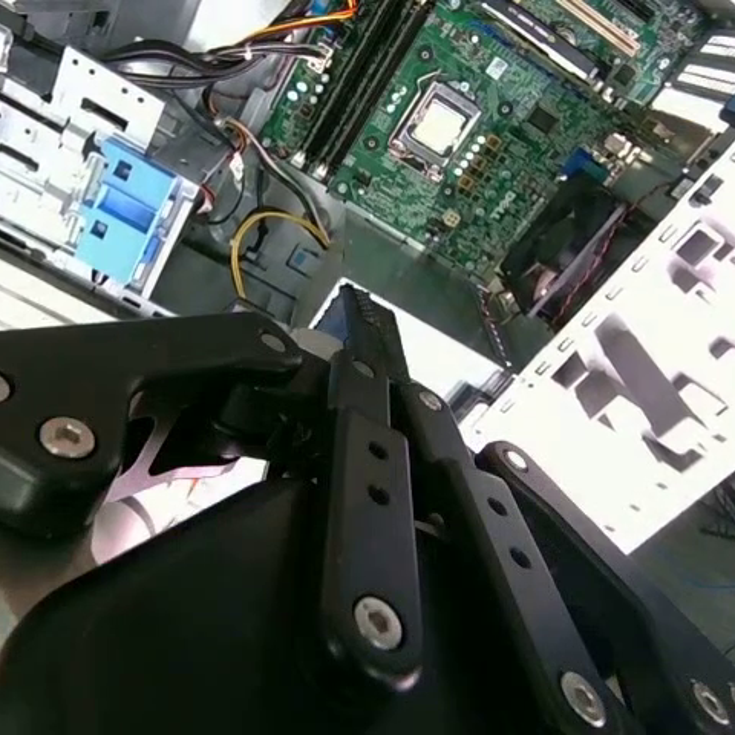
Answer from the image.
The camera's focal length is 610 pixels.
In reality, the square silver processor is 49 millimeters wide.
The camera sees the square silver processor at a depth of 469 millimeters.
